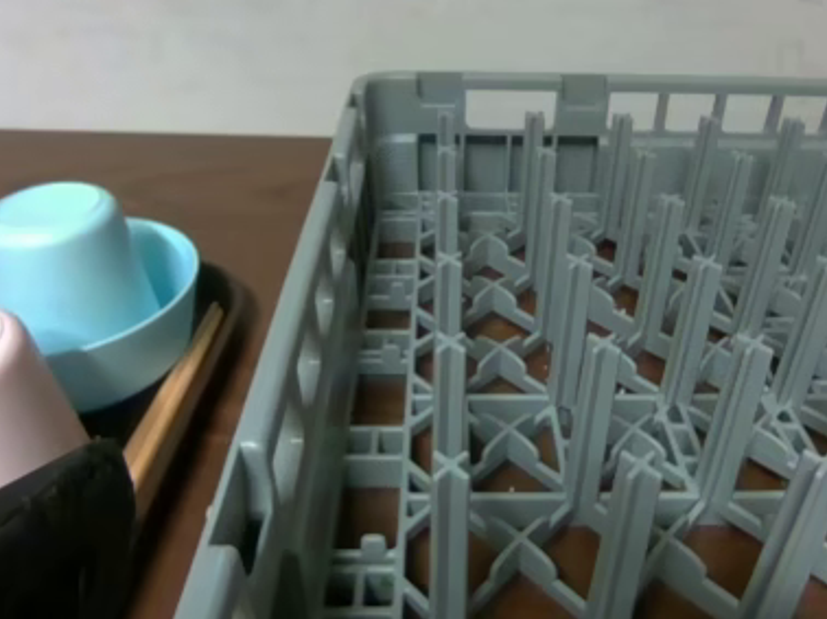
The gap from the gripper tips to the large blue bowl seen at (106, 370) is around 26.9 cm.
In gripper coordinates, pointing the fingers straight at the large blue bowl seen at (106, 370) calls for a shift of 16.0 cm to the left and 11.0 cm down.
